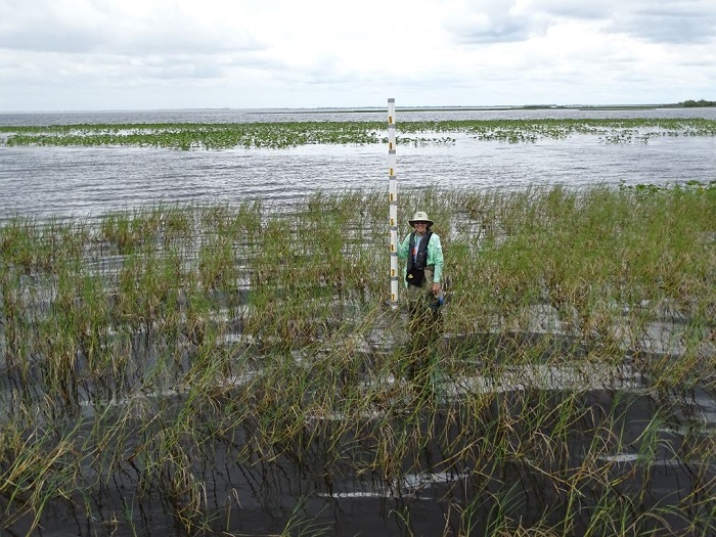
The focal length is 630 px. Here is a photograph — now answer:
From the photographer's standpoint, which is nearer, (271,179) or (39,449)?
(39,449)

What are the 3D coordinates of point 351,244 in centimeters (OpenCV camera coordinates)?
(-14, -51, 1360)

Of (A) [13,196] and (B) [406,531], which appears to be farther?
(A) [13,196]

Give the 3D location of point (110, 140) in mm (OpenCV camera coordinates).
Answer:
(-21500, -11128, 54969)

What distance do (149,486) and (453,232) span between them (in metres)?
11.2

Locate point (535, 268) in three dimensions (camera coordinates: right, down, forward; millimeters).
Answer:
(2909, 0, 10352)

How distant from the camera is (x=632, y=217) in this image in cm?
1459

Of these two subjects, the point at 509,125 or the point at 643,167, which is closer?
the point at 643,167

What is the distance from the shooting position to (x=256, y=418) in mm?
6324

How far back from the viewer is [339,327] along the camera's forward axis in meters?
8.62

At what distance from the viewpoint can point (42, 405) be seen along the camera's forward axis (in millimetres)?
6578

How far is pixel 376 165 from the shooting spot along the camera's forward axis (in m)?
36.0

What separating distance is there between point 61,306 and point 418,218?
5.24m

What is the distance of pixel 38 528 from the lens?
4.80 m

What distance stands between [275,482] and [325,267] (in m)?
5.93

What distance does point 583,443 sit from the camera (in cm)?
592

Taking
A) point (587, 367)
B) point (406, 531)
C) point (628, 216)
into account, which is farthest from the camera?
point (628, 216)

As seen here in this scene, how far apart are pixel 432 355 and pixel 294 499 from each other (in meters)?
2.93

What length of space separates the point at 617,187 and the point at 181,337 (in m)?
20.1

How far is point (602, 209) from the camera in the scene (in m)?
15.2

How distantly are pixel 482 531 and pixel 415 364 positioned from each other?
2814 mm

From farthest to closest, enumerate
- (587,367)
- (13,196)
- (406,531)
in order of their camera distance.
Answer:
(13,196)
(587,367)
(406,531)

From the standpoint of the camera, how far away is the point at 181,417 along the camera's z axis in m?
5.65
